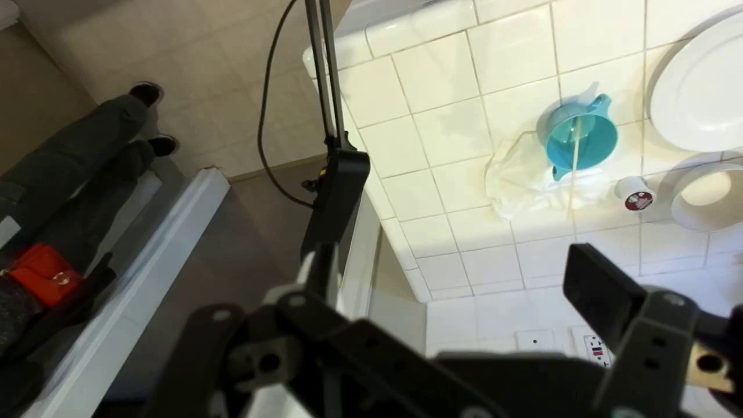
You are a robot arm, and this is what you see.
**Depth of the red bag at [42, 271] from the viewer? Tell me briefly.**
It's roughly 1.28 m from the lens.

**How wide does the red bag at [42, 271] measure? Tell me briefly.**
Approximately 0.17 m.

